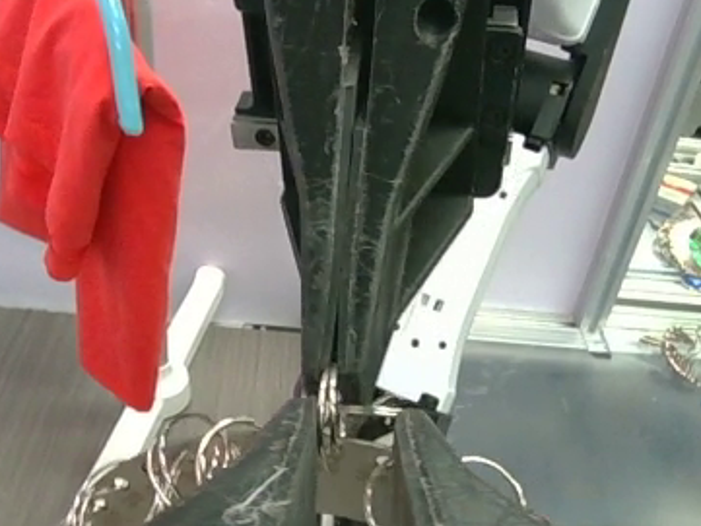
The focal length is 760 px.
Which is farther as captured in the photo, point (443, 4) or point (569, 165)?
point (569, 165)

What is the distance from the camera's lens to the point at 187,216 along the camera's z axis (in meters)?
0.79

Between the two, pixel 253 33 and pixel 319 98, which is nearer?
pixel 319 98

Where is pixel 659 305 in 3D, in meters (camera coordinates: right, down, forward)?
(0.371, 0.052, 0.906)

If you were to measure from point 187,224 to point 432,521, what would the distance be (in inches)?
28.73

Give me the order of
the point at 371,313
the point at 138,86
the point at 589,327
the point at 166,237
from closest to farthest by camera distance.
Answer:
the point at 371,313 → the point at 138,86 → the point at 166,237 → the point at 589,327

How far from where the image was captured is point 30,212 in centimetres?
62.5

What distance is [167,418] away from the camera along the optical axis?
0.67 meters

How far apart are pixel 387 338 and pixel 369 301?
1.5cm

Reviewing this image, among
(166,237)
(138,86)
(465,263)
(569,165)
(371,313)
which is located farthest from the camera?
(569,165)

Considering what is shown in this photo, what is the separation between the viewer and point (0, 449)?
2.034 feet

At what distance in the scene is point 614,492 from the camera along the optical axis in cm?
64.9

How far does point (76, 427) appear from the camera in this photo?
64.8 centimetres

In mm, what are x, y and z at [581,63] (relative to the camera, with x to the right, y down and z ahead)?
(154, -133, 518)

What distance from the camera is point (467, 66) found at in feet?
0.60

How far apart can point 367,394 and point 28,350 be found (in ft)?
2.14

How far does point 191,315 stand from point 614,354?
1.481ft

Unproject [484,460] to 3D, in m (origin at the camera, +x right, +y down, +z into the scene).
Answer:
(0.119, 0.176, 0.663)

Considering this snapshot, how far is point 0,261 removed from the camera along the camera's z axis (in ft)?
2.67

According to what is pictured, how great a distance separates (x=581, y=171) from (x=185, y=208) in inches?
15.70

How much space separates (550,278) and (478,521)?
0.78 meters

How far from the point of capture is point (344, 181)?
0.521 ft

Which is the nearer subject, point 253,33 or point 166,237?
point 253,33
